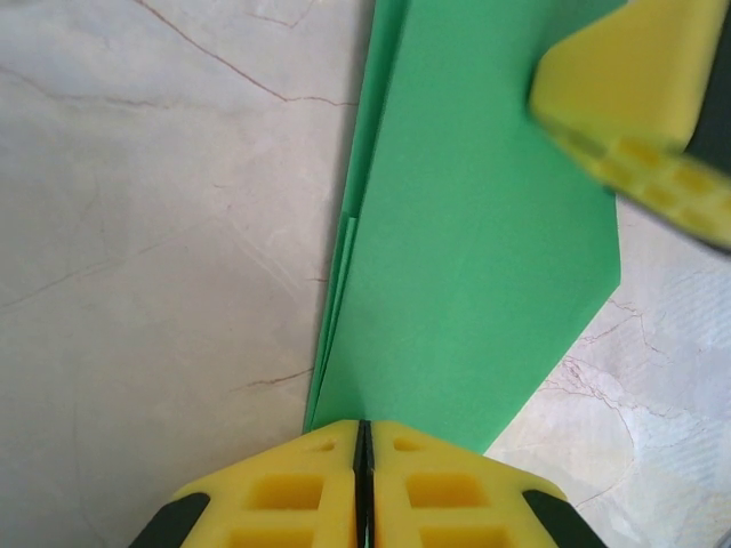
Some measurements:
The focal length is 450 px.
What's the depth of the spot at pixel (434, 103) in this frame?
About 3.7 in

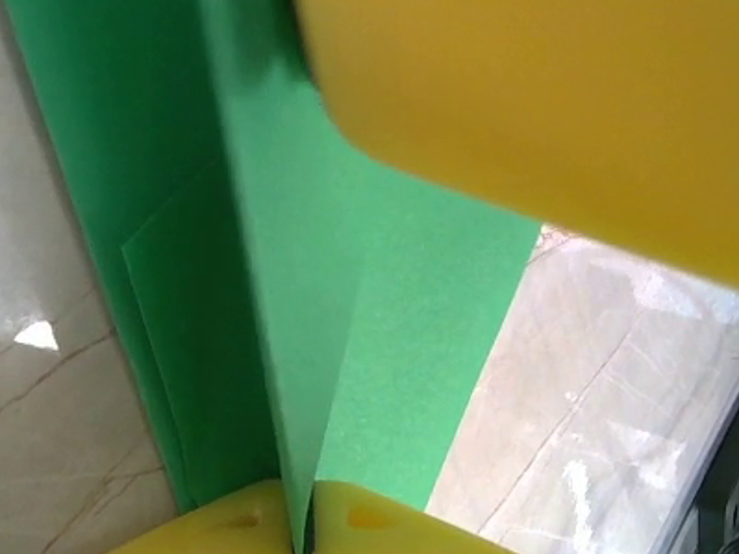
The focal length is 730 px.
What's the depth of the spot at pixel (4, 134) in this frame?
About 2.3 in

